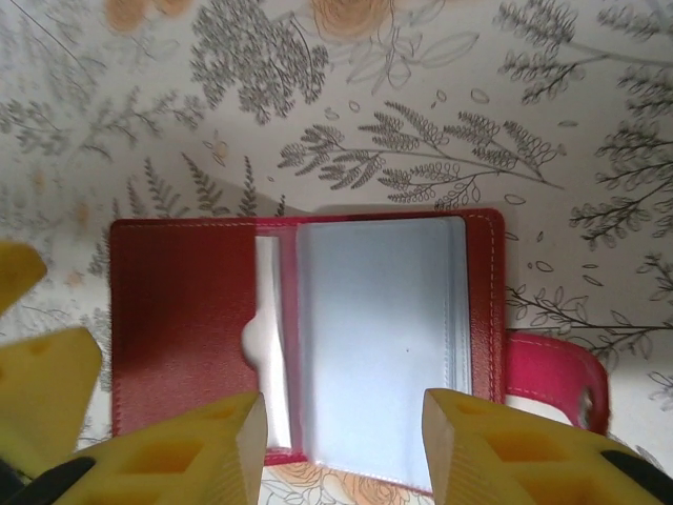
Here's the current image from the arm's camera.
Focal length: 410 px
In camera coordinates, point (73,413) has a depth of 11.2 centimeters.
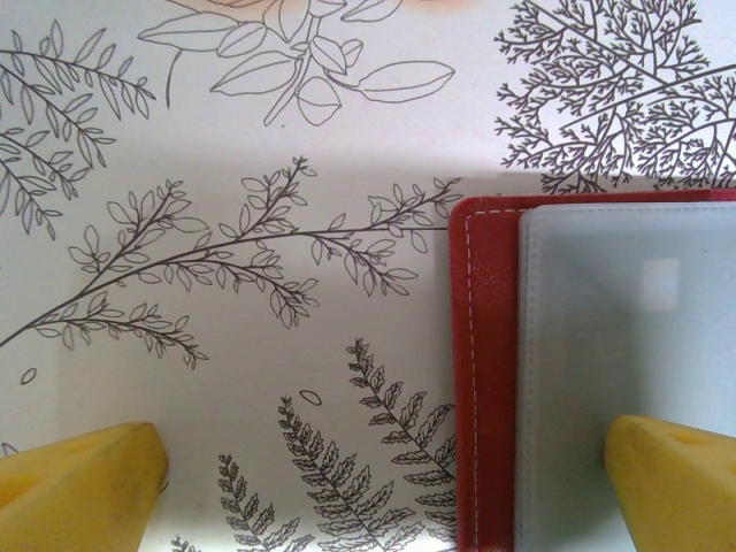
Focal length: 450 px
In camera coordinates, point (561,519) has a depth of 9.6 centimeters.
